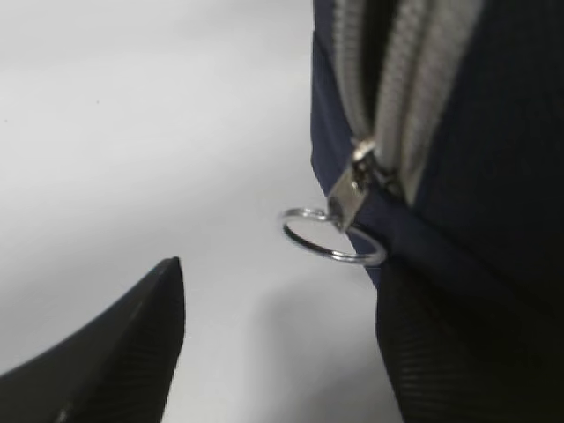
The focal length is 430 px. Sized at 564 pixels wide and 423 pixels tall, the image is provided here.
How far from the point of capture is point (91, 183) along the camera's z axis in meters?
0.229

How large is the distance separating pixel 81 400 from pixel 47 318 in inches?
6.27

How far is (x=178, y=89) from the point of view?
10.00 inches

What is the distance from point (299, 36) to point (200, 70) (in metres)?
0.064

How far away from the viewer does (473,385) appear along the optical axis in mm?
66

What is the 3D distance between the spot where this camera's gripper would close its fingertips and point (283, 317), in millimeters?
71

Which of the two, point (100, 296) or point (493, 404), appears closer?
point (493, 404)

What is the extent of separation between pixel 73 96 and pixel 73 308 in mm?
131

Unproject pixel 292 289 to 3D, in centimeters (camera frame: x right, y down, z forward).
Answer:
(0.4, 4.2, 19.2)

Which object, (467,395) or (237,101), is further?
(237,101)

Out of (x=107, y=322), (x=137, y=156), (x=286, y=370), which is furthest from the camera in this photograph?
(x=137, y=156)

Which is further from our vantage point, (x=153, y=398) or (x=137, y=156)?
(x=137, y=156)

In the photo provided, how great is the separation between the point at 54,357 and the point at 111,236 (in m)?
0.147

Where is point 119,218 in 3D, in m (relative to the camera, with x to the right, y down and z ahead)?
(-0.082, 0.011, 0.217)

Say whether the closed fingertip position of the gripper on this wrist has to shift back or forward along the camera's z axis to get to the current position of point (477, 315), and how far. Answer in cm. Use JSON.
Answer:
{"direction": "back", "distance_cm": 3.2}

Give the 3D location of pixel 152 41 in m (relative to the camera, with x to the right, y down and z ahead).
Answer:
(-0.084, -0.097, 0.276)

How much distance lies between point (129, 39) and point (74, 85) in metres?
0.046

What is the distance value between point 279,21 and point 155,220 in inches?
5.82

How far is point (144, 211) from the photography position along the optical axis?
0.713 ft

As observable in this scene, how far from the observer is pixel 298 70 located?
25.1 cm

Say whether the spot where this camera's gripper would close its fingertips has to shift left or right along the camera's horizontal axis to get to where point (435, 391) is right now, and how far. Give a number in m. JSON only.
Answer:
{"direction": "right", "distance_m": 0.029}

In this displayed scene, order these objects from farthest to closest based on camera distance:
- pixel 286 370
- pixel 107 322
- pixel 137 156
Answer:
pixel 137 156 → pixel 286 370 → pixel 107 322

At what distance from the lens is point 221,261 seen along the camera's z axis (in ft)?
0.660

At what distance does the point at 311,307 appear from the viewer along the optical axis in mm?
187

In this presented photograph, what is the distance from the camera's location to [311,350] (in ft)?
0.589

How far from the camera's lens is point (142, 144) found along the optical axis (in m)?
0.238

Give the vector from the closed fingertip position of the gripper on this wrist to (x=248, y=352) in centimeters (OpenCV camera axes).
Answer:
(-1.4, 4.0, 6.1)
